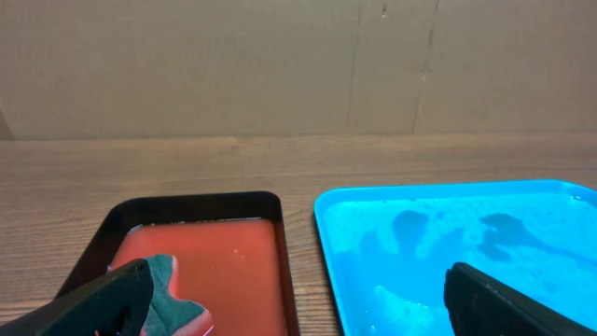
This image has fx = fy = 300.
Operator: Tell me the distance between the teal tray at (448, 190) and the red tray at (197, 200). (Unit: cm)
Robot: Approx. 34.2cm.
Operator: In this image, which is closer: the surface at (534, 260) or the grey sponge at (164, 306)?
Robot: The grey sponge at (164, 306).
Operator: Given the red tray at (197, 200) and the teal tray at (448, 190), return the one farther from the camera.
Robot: The teal tray.
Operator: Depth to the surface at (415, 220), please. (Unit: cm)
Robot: Approx. 38.5cm.
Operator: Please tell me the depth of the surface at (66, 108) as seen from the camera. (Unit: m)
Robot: Approx. 0.568m.
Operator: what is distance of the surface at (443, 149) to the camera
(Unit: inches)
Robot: Approx. 22.8in.
